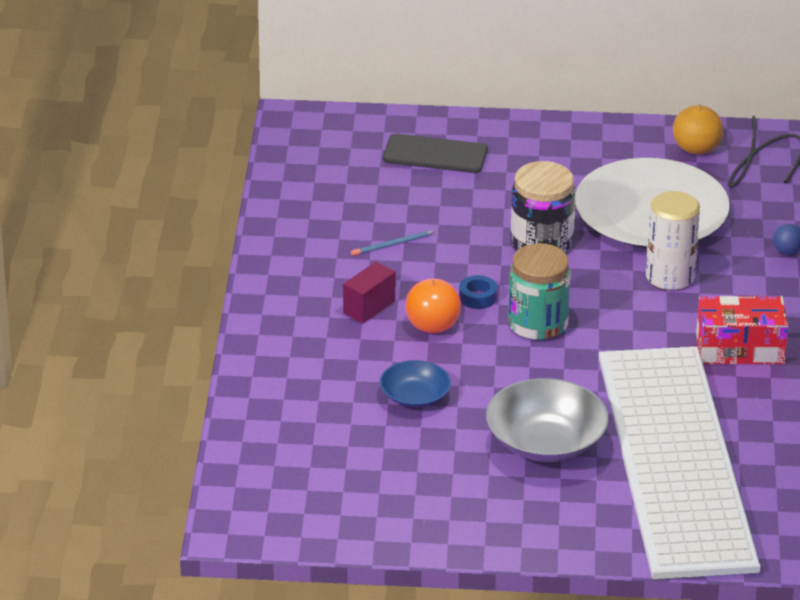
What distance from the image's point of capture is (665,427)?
4131 mm

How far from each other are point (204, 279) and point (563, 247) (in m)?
1.664

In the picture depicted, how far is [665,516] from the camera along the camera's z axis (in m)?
3.992

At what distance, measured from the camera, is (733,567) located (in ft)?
12.877

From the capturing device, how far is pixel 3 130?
638.8 cm

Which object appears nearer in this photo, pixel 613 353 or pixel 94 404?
pixel 613 353

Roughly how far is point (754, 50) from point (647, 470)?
96.2 centimetres

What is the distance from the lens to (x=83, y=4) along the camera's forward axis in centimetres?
676.6

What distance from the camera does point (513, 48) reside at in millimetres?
4824

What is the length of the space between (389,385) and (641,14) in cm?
85.7

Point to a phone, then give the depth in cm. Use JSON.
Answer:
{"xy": [435, 153], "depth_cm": 463.7}

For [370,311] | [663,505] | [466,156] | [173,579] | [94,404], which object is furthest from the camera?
[94,404]

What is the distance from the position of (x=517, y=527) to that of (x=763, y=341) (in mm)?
465

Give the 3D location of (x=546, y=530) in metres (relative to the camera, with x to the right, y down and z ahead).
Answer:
(0.179, 0.281, 3.995)

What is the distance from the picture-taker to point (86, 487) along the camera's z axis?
552.1 centimetres

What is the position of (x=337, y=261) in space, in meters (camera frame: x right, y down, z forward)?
(-0.085, -0.052, 4.440)

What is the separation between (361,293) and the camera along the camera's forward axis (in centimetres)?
429.8

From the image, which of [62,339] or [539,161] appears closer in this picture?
[539,161]

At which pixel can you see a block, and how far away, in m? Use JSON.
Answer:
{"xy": [369, 292], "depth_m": 4.307}
